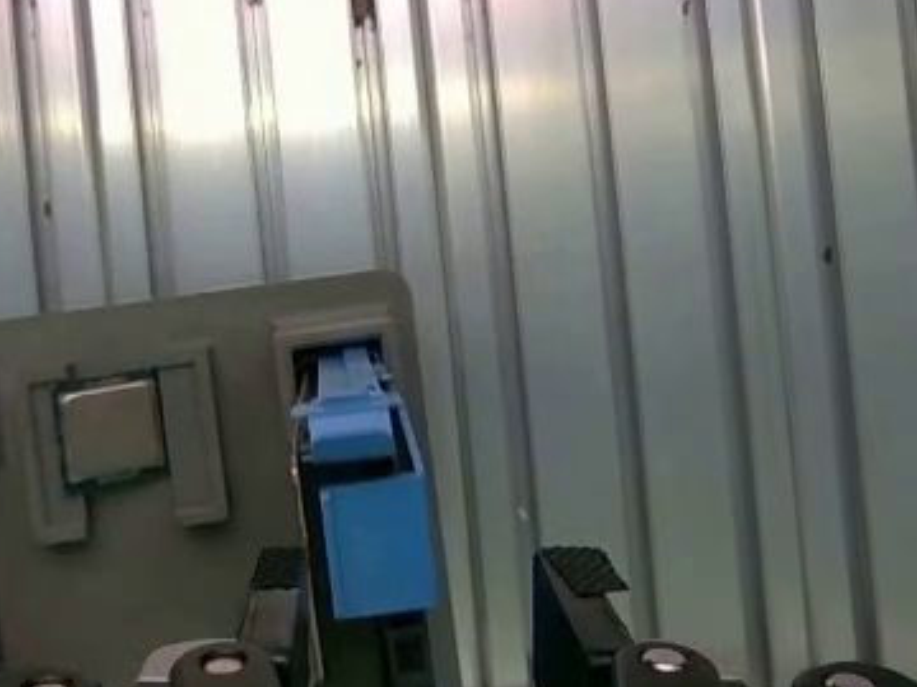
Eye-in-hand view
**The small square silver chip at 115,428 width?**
~3.1 cm

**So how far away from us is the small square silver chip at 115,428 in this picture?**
~33.8 cm

